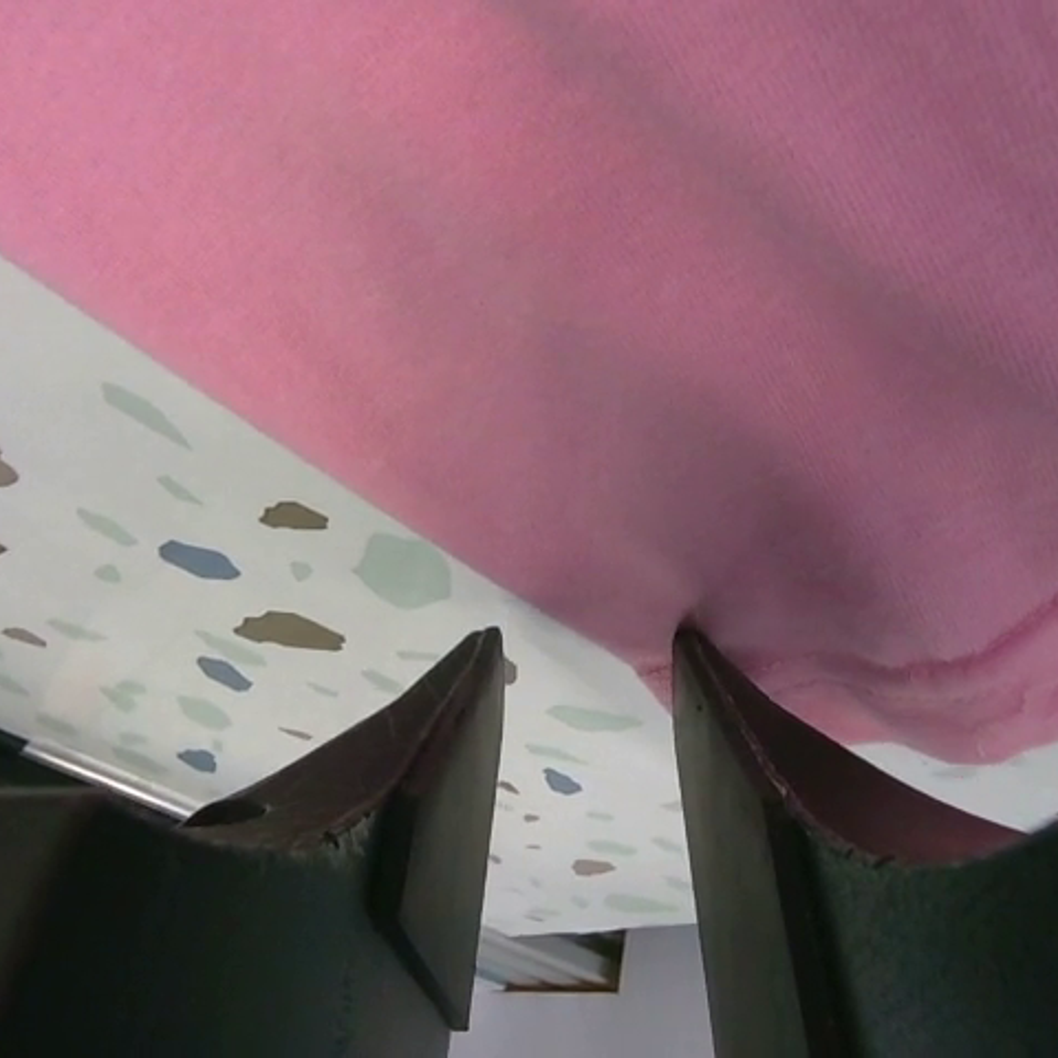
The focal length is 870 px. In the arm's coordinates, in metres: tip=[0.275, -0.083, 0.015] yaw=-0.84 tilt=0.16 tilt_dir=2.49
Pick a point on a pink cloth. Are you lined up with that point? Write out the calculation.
Pink cloth: at (752, 267)
Where the gripper would land: (589, 621)
Offset right in the picture ≈ 0.019 m
Offset up in the picture ≈ 0.075 m
Picture right, in the arm's axes = (cos(yaw), sin(yaw)) = (cos(-0.84), sin(-0.84)) = (0.667, -0.745)
Picture up, in the arm's axes = (-sin(yaw), cos(yaw)) = (0.745, 0.667)
Move = offset right × picture right + offset up × picture up = 0.019 × (0.667, -0.745) + 0.075 × (0.745, 0.667) = (0.069, 0.036) m
Target = tip + move = (0.275, -0.083) + (0.069, 0.036) = (0.344, -0.047) m
Length of the move = √(0.069² + 0.036²) = 0.078 m
Lined up (within 0.02 m)? 0.078 ≥ 0.02, so no
